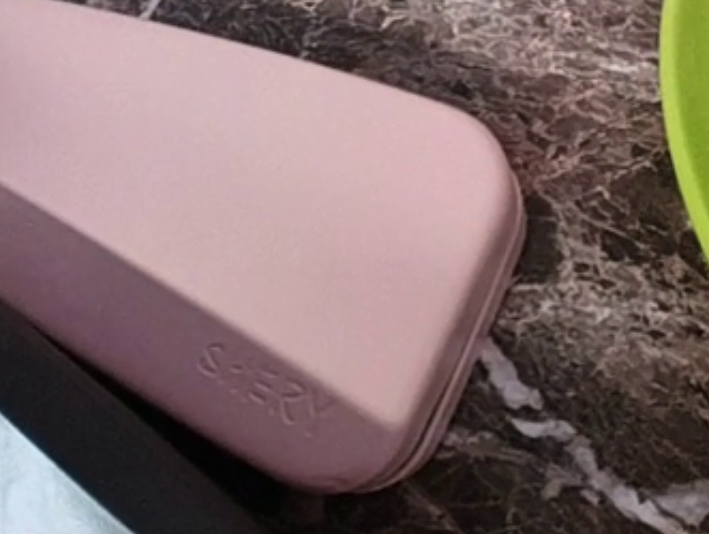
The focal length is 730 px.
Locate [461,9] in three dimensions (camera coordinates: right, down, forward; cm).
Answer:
(2.4, -5.7, 15.6)

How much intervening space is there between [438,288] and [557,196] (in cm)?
4.2

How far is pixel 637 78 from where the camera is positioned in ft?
0.462

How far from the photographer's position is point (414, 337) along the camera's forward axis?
113 mm

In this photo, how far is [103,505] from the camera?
3.53 inches

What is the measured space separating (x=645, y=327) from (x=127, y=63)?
0.115 metres

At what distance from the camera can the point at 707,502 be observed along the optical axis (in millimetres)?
120

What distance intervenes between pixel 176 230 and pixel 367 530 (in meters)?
0.069

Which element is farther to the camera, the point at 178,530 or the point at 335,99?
the point at 335,99

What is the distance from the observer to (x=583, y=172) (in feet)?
0.461

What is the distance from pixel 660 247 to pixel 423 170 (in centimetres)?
5.1

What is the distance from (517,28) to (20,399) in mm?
122

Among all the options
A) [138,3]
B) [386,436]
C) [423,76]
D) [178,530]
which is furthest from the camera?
[138,3]

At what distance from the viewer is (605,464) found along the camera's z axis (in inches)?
5.02

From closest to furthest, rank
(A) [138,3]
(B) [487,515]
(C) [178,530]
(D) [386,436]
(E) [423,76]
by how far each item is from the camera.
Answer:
1. (C) [178,530]
2. (D) [386,436]
3. (B) [487,515]
4. (E) [423,76]
5. (A) [138,3]

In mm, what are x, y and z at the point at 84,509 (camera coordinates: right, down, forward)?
(-52, 46, 130)

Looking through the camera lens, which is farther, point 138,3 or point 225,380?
point 138,3

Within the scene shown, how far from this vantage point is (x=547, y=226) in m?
0.141

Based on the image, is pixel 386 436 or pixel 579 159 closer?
pixel 386 436

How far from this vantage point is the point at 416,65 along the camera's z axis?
0.514 feet

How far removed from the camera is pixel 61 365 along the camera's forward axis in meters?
0.105

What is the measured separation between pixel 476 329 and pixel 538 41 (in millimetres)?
65

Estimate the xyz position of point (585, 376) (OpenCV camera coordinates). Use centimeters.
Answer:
(4.3, 2.0, 13.2)
